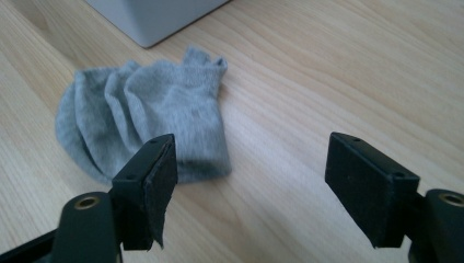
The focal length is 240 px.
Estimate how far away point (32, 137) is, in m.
0.158
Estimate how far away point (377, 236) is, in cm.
7.1
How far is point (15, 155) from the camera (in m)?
0.151
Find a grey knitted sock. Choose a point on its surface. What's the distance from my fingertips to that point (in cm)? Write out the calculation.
Where the fingertips would meet: at (250, 145), depth: about 11.2 cm
Grey knitted sock: at (128, 104), depth: about 13.3 cm
Ahead = object depth - fingertip depth = 13.3 - 11.2 = 2.1 cm
Right of the fingertips: about -6.7 cm
Down from the fingertips: about -2.2 cm
Straight-line distance = sqrt(ahead^2 + right^2 + down^2) = sqrt(2.1^2 + (-6.7)^2 + (-2.2)^2) = 7.4 cm
